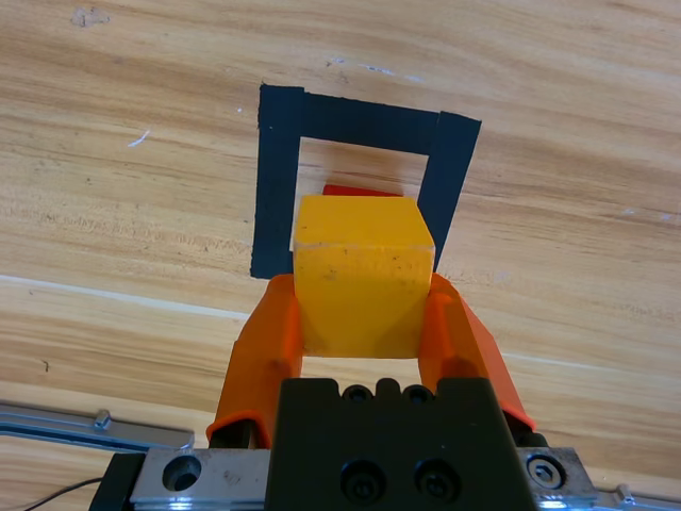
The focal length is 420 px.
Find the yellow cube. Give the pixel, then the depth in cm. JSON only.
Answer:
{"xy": [361, 277], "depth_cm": 12.6}

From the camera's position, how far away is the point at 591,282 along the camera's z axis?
0.23 m

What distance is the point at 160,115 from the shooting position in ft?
0.65

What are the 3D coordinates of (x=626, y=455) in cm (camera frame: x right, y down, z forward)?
(20.4, 13.6, 29.4)

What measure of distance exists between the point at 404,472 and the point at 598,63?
0.19 meters

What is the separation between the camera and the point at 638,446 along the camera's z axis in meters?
0.29

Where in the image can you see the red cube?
(362, 192)

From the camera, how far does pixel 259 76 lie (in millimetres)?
187

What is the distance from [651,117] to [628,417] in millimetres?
199

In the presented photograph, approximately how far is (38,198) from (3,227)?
0.106 feet

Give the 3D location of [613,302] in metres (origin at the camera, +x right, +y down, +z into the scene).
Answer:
(0.155, 0.022, 0.234)

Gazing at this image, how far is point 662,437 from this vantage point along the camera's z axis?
0.931 feet

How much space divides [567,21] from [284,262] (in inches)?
6.74

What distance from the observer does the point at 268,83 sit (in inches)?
7.42

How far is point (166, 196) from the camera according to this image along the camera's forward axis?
0.22 metres

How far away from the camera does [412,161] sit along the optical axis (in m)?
0.20

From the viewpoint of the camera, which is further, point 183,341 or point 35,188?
point 183,341

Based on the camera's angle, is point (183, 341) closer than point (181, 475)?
No

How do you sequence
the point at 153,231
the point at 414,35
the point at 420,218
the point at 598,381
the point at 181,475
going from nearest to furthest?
1. the point at 181,475
2. the point at 420,218
3. the point at 414,35
4. the point at 153,231
5. the point at 598,381

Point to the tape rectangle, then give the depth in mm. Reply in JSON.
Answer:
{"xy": [279, 181], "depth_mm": 211}
